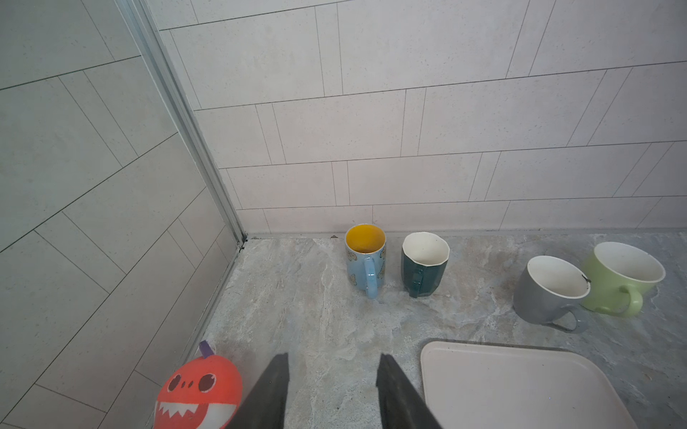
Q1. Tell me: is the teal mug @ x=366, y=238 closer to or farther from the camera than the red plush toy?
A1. farther

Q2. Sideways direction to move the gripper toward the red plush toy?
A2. left

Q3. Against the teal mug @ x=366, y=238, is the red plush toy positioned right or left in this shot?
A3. left

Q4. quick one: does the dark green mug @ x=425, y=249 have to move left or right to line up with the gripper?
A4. left

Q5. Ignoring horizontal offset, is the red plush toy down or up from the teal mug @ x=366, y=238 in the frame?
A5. down

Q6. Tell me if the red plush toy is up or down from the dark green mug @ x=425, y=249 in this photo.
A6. down

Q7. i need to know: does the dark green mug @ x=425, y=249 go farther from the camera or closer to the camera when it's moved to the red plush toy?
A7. closer

